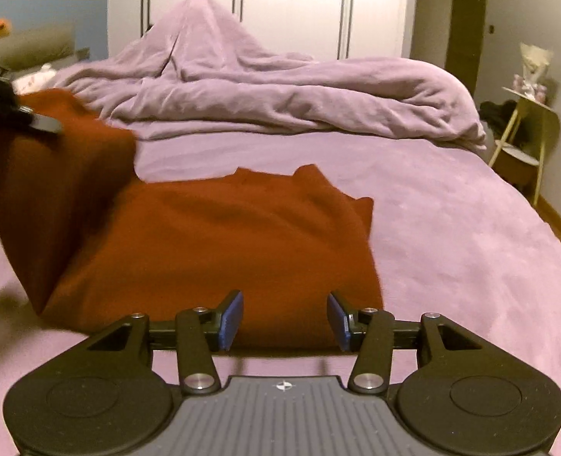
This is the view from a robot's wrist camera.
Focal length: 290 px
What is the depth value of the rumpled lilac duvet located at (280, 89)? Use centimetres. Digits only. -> 58.4
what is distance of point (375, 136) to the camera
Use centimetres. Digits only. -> 57.4
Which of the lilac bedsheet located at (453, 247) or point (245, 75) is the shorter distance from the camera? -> lilac bedsheet located at (453, 247)
